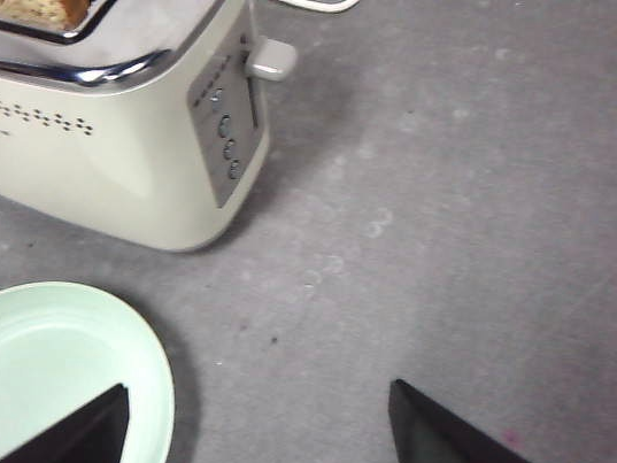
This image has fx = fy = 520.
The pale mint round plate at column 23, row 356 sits 37 centimetres from the camera.
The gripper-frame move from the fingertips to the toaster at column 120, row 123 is 7 centimetres to the left, 5 centimetres up and 17 centimetres forward.
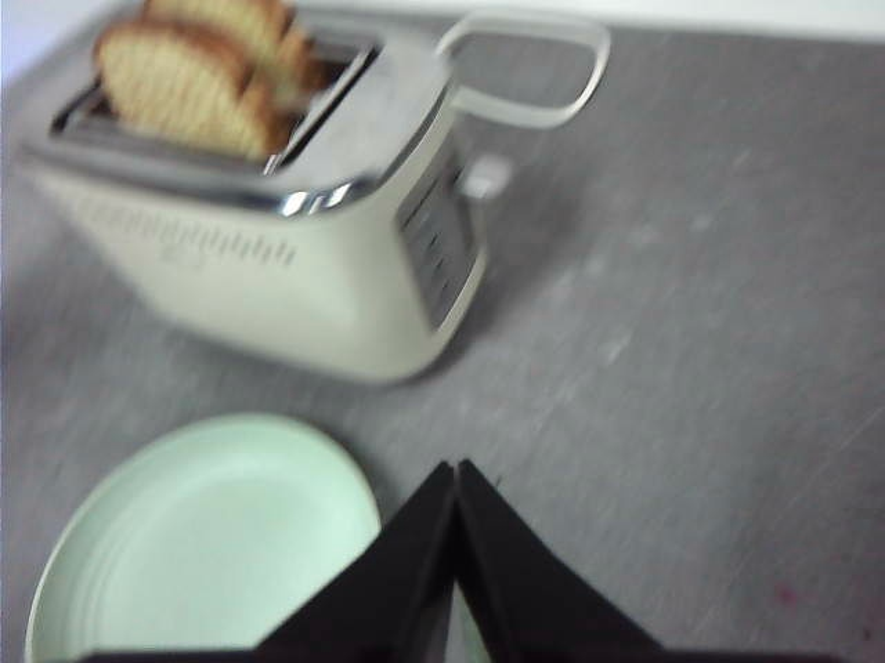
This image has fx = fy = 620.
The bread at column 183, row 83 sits 30 centimetres from the camera.
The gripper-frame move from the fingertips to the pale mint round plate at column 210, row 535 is 15 centimetres to the left, 18 centimetres down and 20 centimetres forward.
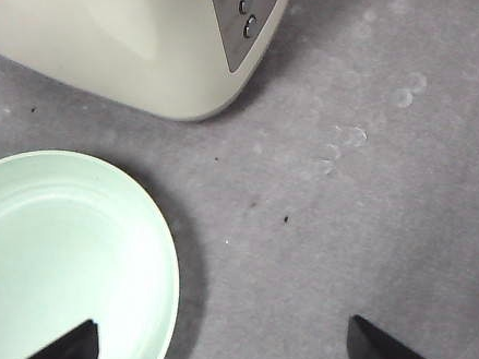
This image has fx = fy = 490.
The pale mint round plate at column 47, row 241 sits 34 centimetres from the camera.
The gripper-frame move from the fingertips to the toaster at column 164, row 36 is 3 centimetres to the left, 7 centimetres up and 17 centimetres forward.
